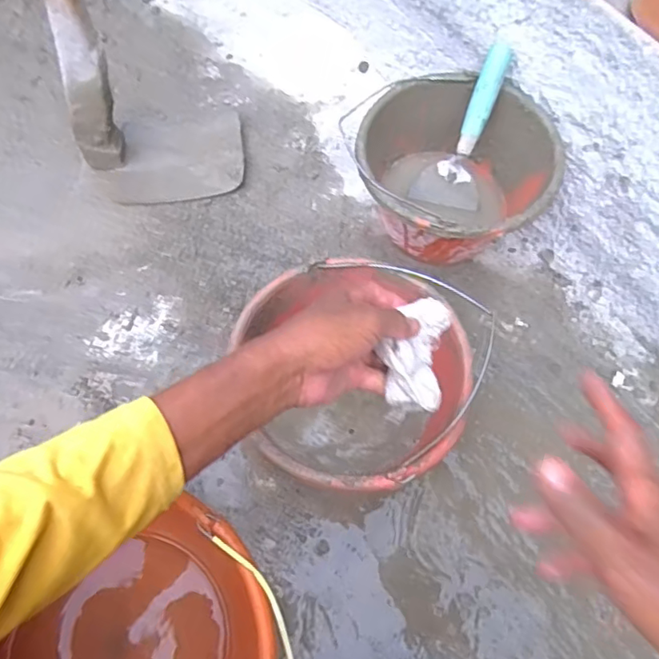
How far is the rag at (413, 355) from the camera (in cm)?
45.5
